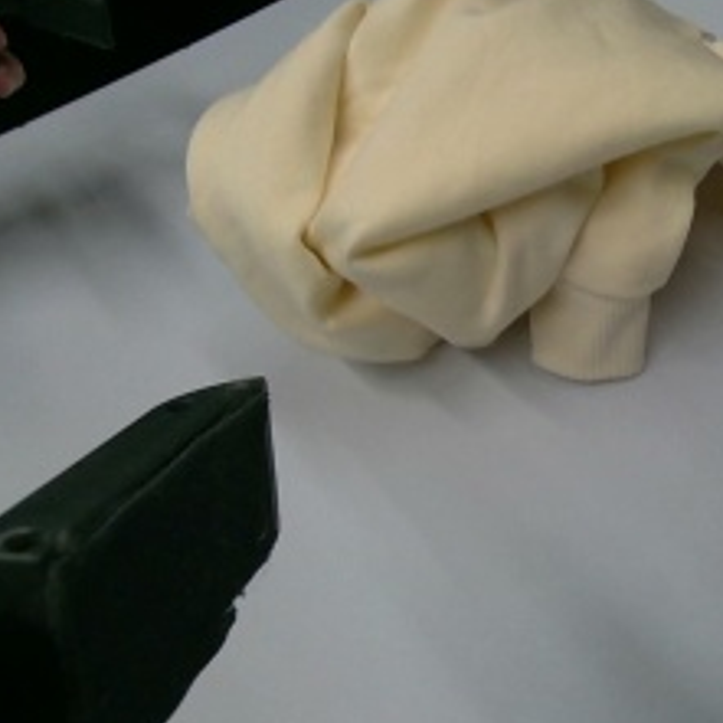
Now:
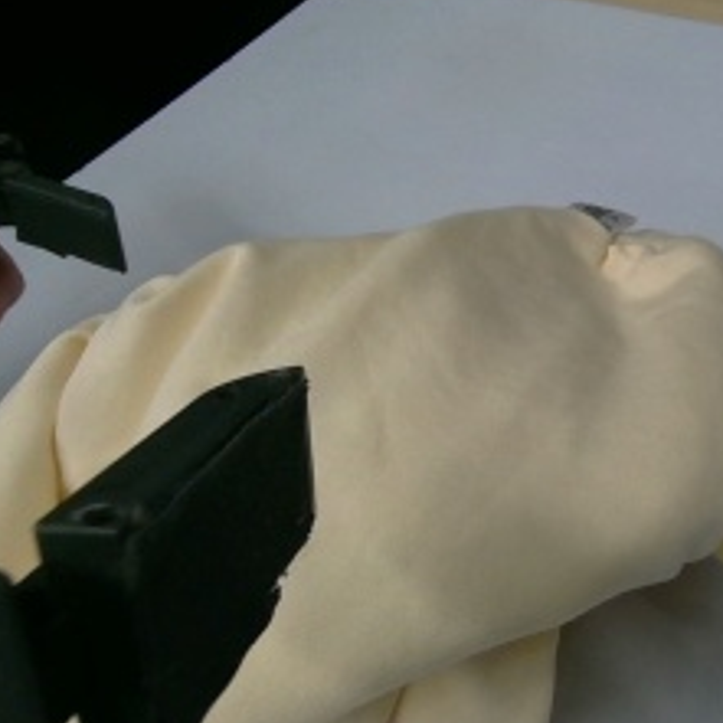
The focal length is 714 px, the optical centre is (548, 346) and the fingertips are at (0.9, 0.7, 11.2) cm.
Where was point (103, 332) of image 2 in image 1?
[378, 3]
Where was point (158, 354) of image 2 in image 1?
[422, 20]
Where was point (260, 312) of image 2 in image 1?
out of view
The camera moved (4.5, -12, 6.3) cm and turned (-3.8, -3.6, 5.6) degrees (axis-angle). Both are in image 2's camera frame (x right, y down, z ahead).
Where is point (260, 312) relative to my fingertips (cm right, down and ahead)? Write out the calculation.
Match in image 1: out of view, so can't triangulate
Estimated depth ≈ 14.7 cm
Right of the camera = (x − centre x) × depth ÷ focal length = (260 − 548) × 14.7 ÷ 714 = -5.9 cm
Down from the camera = (y − centre y) × depth ÷ focal length = (312 − 346) × 14.7 ÷ 714 = -0.7 cm
From the fingertips = (right, down, depth) − fingertips = (-5.9, -0.7, 14.7) − (0.9, 0.7, 11.2) = (-6.8, -1.4, 3.5) cm
Between the fingers? no
